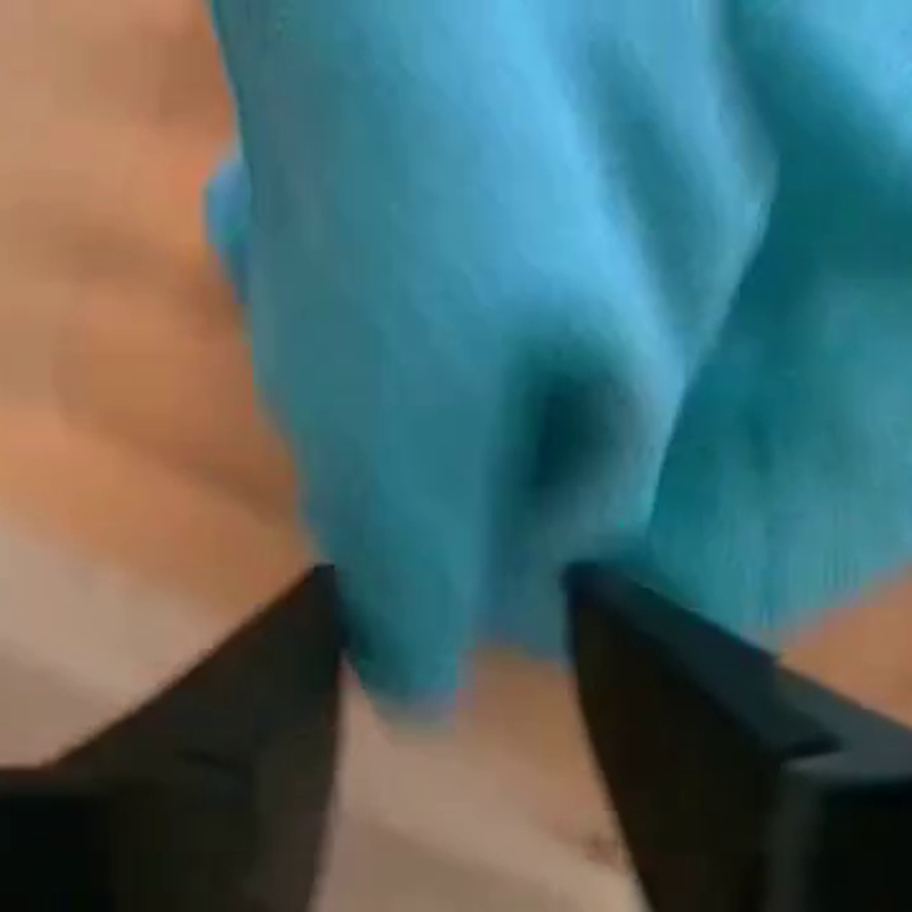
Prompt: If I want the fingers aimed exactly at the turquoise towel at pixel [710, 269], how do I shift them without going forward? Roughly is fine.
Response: right: 0.03 m, up: 0.04 m

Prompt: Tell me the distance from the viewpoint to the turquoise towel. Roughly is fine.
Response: 0.10 m

